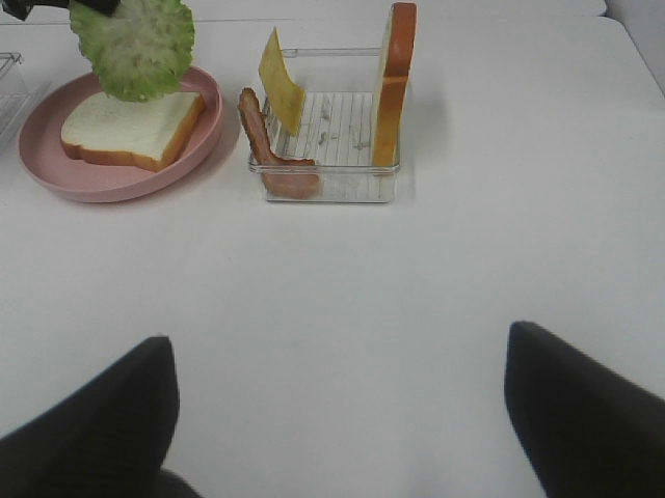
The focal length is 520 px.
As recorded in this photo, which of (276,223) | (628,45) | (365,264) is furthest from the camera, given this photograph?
(628,45)

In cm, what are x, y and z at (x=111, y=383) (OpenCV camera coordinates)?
(-4.0, 2.8, 9.4)

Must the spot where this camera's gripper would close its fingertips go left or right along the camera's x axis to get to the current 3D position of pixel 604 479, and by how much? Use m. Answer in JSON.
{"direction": "right", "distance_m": 0.043}

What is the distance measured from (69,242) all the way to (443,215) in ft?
1.099

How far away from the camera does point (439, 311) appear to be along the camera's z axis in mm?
399

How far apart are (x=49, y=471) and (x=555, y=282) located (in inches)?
15.79

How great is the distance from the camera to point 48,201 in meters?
0.504

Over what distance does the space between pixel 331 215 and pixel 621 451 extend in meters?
0.399

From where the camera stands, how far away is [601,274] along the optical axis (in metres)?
0.412

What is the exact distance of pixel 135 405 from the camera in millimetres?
97

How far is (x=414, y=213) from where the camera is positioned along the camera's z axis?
46.7cm

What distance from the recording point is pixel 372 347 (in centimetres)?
38.3

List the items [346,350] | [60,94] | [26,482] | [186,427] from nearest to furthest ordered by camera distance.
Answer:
[26,482] → [186,427] → [346,350] → [60,94]

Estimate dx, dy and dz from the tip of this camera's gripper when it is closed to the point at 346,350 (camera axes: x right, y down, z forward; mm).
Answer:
(10, 57, 262)

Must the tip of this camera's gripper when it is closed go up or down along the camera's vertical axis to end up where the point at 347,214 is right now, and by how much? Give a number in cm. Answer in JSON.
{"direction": "up", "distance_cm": 4.6}

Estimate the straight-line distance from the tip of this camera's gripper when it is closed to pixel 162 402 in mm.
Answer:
38

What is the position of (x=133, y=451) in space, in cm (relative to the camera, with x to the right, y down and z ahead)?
(-3.7, 4.1, 9.7)

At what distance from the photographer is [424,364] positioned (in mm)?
371

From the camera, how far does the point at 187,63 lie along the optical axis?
0.492m

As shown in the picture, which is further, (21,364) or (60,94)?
(60,94)

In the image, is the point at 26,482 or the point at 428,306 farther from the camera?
the point at 428,306

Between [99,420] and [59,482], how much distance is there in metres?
0.013

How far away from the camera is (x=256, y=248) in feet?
1.481

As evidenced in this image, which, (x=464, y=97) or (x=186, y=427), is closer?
(x=186, y=427)

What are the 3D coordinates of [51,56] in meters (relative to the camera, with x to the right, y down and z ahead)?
(-0.364, -0.225, 0.679)

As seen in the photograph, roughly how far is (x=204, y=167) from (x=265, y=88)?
0.101m

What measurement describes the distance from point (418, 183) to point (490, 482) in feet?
0.865
